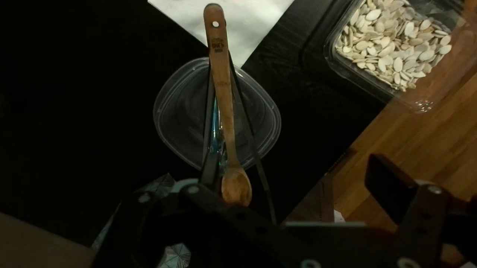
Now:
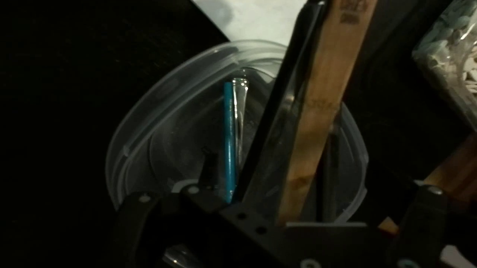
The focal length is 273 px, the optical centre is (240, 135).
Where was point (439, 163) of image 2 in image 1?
[377, 113]
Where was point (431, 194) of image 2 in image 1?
on the gripper
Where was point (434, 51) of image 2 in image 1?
[334, 40]
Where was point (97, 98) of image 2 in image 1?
[154, 87]
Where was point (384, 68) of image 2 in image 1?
[313, 53]
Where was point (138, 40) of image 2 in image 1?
[168, 56]
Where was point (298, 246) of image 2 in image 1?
on the gripper
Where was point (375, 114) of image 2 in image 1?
[314, 82]
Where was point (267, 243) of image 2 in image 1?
on the gripper
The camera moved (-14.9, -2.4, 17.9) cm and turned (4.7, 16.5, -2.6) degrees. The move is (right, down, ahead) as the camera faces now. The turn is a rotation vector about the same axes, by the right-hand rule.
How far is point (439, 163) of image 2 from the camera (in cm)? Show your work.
Match in image 1: (377, 113)
Lens distortion: small
With the camera's turn undone = (377, 113) rotated by (-4.7, -16.5, 2.6) degrees = (289, 141)
Shift in x = 289 − 439 = -150 px
Pixels from centre = 289 − 240 = 49 px
Depth = (focal length × move right − pixels from centre × move ahead) ÷ shift = (273 × (-14.9) − 49 × 17.9) ÷ (-150) = (-4067.7 − 877.1) ÷ (-150) = -4944.8 ÷ (-150) = 33.0 cm
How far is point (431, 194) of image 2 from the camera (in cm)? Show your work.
Match in image 1: it moves with the camera, so can't triangulate
Estimated depth ≈ 11.2 cm
